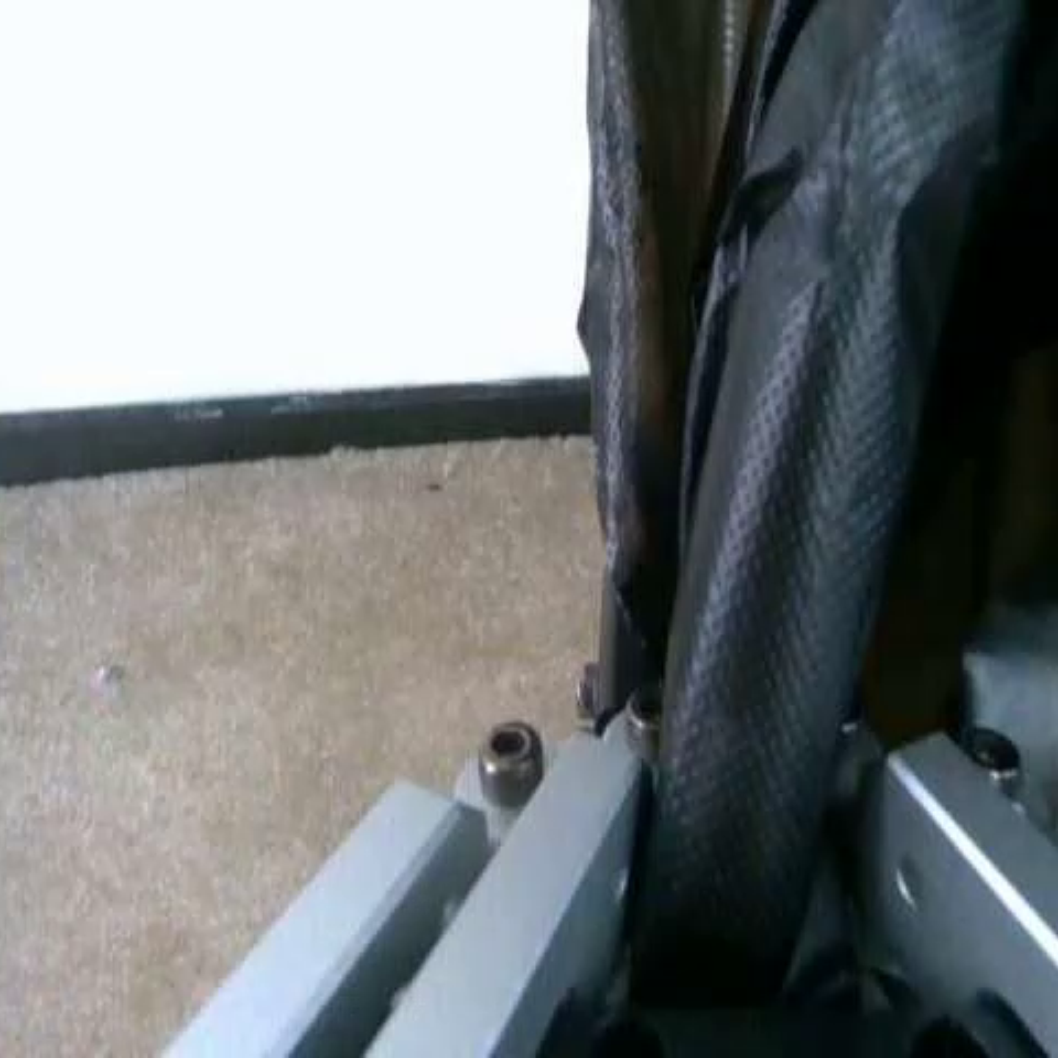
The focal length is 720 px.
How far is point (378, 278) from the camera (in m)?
0.462
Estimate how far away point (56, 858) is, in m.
0.450
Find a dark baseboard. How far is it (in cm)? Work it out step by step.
Position in the image: (40, 446)
Opposite edges: (261, 399), (265, 456)
Size in pixels = sqrt((265 - 261)**2 + (456 - 399)**2) = 57 px
Actual size ~ 4.2 cm
Distance from the camera = focal length * actual size / size in pixels = 720 * 4.2 / 57 = 53.1 cm
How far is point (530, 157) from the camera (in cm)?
41.2
